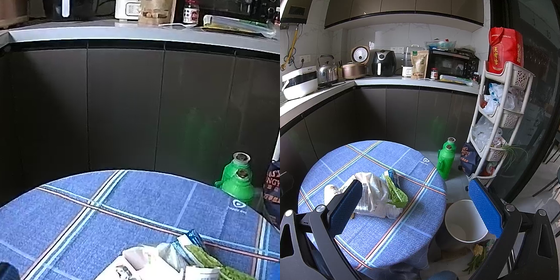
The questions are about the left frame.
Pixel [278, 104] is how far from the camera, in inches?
It's roughly 51.7 in from the lens.

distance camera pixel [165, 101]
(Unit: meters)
1.268 m or so.

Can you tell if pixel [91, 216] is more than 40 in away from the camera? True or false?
False

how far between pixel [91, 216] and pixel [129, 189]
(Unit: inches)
About 4.2 in, straight-line.

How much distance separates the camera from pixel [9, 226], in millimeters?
Somewhere near 490 mm.

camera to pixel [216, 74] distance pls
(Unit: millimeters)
I'd estimate 1233 mm.

